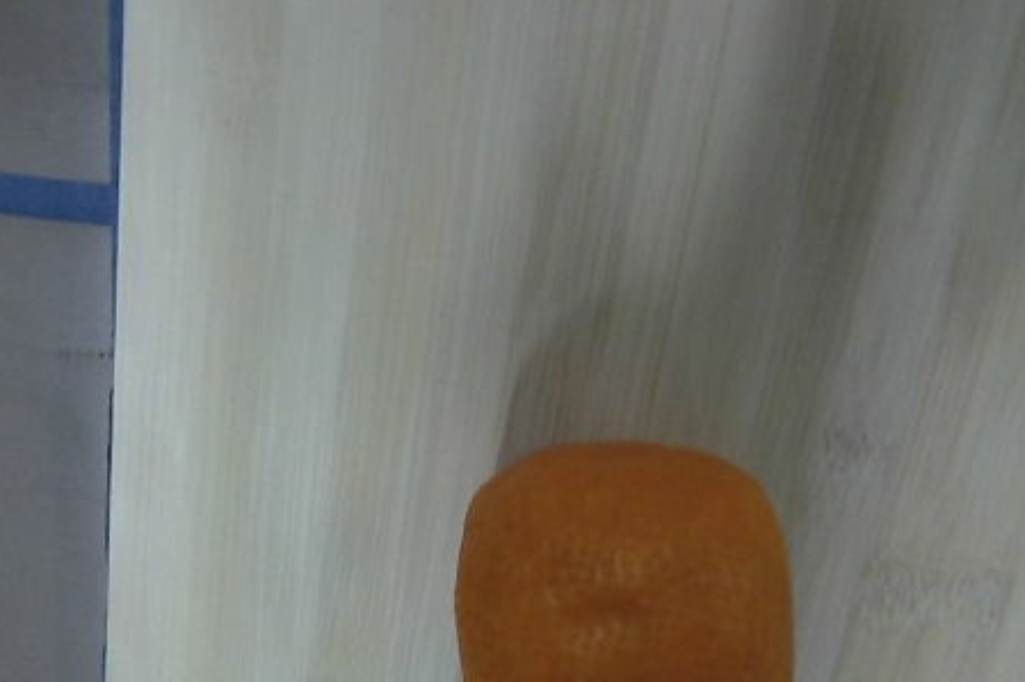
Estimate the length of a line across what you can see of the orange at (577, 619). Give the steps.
Physical size: about 6.6 cm
Endpoints: (457, 619), (791, 619)
Size in the image = 791 - 457 = 334 px
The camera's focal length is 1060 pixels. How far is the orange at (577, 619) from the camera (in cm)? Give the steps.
Depth = focal length * physical size / size in the image = 1060 * 6.6 / 334 = 20.9 cm
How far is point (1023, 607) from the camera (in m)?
0.267
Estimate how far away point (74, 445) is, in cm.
26.8
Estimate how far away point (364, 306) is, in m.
0.245
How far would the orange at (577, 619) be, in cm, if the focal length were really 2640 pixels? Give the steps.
Depth = focal length * physical size / size in the image = 2640 * 6.6 / 334 = 52.2 cm
